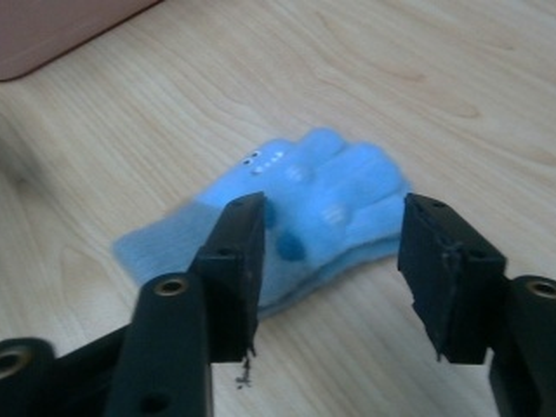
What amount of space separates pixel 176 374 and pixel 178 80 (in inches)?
9.26

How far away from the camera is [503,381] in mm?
63

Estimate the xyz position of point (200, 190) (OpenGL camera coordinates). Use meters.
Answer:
(-0.042, 0.010, -0.211)

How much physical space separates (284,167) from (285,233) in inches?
1.35

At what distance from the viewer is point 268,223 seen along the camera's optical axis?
16.9 centimetres

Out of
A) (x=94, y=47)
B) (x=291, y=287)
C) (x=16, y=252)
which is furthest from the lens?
(x=94, y=47)

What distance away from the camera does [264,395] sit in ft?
0.520

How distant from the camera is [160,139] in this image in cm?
23.2

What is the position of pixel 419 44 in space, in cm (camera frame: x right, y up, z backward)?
(9.6, 11.1, -24.9)

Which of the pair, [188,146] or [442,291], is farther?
[188,146]

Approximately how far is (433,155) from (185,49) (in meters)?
0.185

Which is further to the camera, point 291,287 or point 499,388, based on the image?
point 291,287

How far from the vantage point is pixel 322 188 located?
17.7cm

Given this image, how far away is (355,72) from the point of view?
0.796ft

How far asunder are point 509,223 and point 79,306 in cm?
21.5

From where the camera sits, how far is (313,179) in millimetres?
180

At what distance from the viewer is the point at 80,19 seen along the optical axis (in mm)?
269

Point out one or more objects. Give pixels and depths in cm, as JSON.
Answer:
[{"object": "folded blue glove", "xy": [311, 200], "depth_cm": 17.4}, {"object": "pink bin", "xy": [42, 26], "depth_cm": 25.6}]
